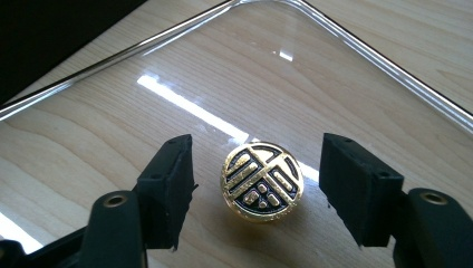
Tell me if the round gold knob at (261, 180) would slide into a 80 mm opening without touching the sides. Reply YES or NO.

YES

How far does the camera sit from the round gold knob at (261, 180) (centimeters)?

11.8 cm

